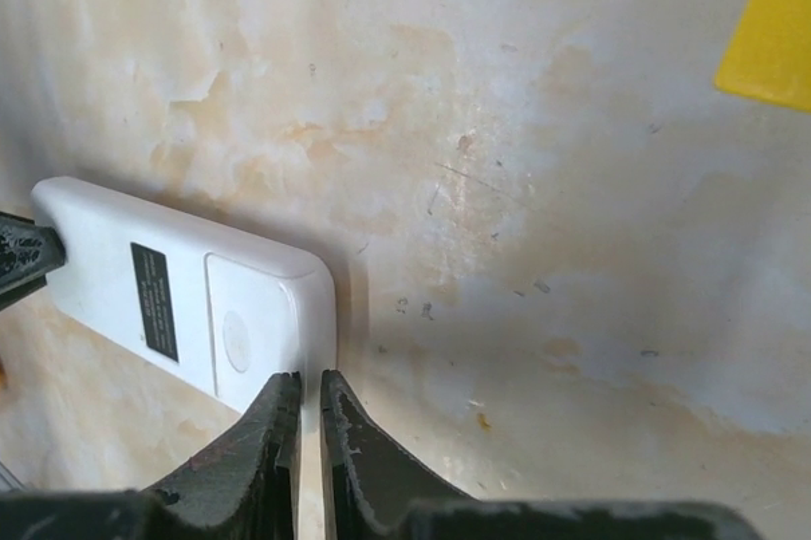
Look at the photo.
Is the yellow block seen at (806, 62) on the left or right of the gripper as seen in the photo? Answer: Right
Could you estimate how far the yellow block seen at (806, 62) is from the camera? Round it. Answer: 0.07 m
